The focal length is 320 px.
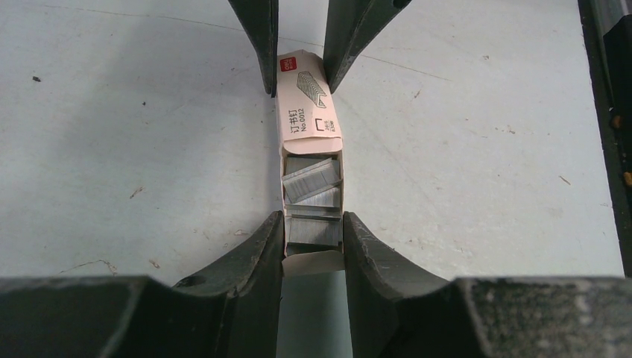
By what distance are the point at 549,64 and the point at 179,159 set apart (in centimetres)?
24.4

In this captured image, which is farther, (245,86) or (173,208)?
(245,86)

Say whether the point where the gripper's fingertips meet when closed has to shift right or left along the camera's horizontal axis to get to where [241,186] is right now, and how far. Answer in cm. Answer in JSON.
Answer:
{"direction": "left", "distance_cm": 3.6}

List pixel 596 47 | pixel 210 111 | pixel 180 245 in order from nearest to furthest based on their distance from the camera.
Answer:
1. pixel 180 245
2. pixel 210 111
3. pixel 596 47

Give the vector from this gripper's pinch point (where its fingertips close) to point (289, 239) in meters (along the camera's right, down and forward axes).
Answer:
(-0.011, 0.008, -0.007)

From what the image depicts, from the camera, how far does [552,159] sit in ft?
0.600

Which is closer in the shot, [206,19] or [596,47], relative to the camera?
[206,19]

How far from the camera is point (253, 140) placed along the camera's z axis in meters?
0.172

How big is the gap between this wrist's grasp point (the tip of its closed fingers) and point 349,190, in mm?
26

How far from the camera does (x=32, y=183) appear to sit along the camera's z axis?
15.3 cm

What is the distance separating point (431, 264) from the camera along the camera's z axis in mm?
152

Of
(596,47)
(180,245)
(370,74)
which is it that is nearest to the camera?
(180,245)

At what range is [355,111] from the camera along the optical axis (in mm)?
186

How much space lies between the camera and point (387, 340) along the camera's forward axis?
5.8 centimetres

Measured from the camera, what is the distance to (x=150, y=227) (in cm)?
14.8

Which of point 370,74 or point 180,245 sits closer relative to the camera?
point 180,245

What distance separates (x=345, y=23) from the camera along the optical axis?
5.35 inches

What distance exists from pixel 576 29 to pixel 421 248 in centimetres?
21.5

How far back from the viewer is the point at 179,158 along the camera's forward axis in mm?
164

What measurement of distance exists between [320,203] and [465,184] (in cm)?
8.2

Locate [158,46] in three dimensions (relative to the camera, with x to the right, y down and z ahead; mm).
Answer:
(-97, -82, 194)

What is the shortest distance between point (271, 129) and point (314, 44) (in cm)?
7.0

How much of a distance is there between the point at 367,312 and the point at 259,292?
0.025 m

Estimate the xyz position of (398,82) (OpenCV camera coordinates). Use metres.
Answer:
(0.050, -0.060, 0.197)

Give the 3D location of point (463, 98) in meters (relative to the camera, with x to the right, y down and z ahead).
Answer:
(0.090, -0.051, 0.197)

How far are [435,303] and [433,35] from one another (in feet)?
0.726

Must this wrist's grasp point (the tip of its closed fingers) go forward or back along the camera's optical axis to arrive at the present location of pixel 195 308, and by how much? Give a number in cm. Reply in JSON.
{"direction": "back", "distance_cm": 10.5}
